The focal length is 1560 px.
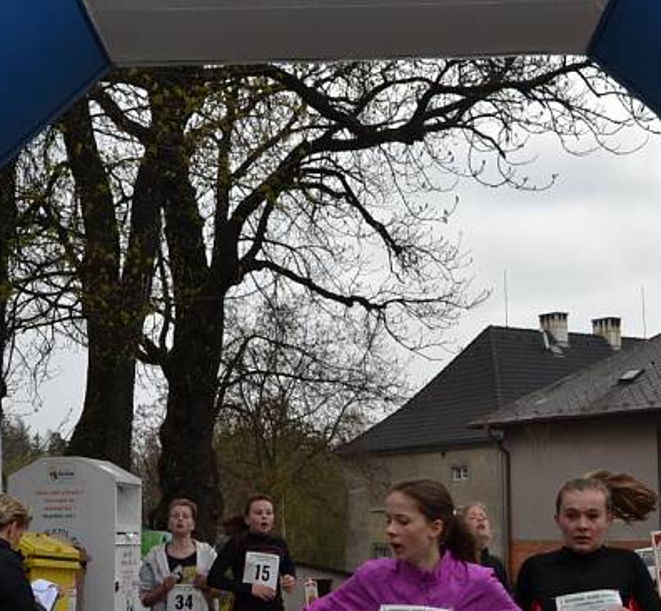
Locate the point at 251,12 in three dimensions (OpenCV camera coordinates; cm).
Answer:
(-45, -167, 897)

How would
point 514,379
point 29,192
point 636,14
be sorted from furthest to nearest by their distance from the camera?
point 514,379 → point 29,192 → point 636,14

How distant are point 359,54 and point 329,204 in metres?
12.2

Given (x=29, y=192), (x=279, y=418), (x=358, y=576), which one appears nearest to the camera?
(x=358, y=576)

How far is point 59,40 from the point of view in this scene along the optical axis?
8.91 m

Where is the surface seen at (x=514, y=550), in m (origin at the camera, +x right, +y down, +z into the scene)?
(4.98, 6.60, 42.02)

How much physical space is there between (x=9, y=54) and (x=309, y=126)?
1123 centimetres

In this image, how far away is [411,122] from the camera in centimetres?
2024

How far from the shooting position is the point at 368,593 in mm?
5461

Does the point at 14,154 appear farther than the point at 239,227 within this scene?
No

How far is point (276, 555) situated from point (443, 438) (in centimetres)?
3898

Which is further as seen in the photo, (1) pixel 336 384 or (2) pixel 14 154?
(1) pixel 336 384

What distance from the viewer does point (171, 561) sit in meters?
10.3

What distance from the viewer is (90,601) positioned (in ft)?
54.3

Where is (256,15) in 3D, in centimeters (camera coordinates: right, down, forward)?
(-43, -166, 900)

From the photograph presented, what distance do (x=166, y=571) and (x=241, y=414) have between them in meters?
24.8

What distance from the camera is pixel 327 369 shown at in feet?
104

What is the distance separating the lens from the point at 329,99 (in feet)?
63.5

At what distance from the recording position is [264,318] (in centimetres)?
2611

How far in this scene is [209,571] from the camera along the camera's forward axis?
989cm

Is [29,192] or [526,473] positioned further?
[526,473]

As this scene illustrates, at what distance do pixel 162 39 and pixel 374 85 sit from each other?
33.9ft

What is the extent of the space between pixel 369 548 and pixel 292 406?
15.0m
